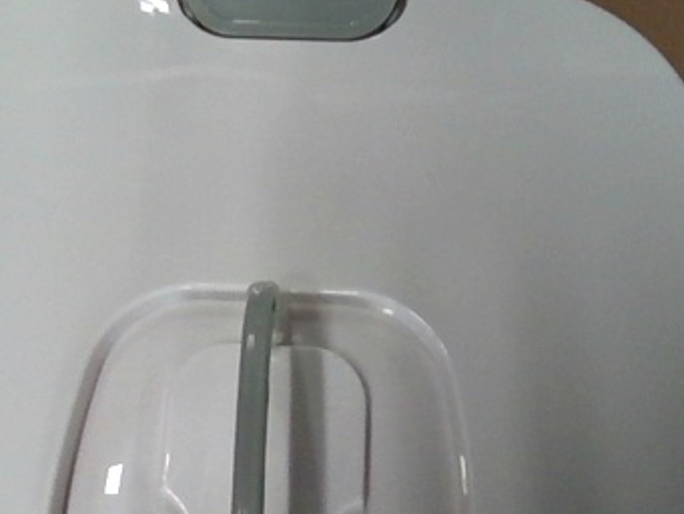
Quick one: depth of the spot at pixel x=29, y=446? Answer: That's 7.4 in.
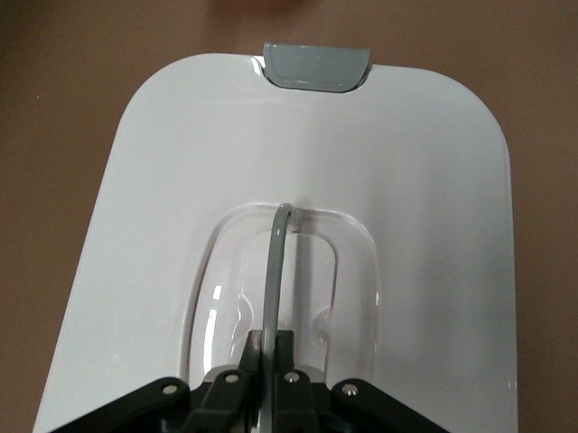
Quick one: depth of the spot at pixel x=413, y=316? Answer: That's 7.0 in.
